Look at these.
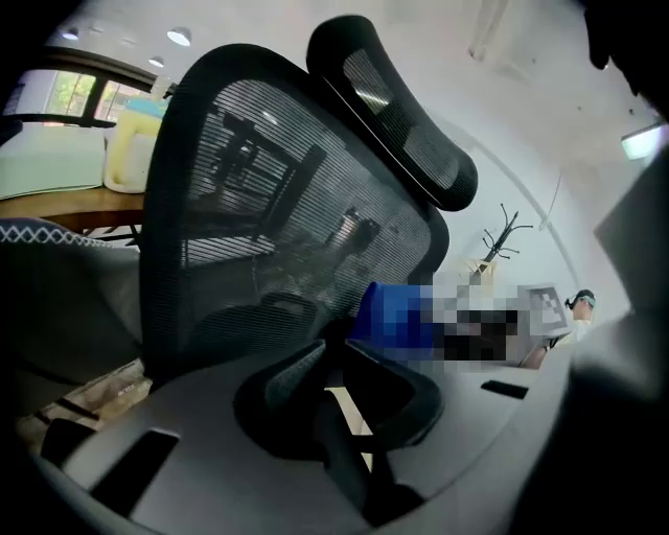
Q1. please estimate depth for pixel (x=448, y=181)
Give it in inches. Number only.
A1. 9.3

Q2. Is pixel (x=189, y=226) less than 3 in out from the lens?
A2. no

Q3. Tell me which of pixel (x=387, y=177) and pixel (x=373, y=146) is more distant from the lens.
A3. pixel (x=387, y=177)

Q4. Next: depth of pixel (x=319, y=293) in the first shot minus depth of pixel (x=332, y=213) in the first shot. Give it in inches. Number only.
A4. 1.5

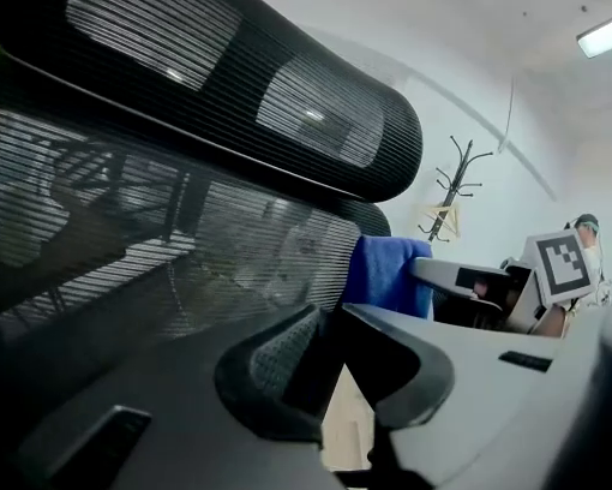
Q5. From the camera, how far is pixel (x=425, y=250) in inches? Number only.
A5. 7.7

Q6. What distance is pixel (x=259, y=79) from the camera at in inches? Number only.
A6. 4.0

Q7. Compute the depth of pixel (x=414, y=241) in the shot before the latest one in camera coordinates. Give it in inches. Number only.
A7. 12.3

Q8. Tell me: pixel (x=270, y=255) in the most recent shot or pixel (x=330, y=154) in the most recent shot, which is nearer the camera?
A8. pixel (x=330, y=154) in the most recent shot

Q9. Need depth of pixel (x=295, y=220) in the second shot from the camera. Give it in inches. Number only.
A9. 7.1

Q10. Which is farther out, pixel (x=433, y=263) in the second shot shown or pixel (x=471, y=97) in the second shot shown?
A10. pixel (x=471, y=97) in the second shot shown

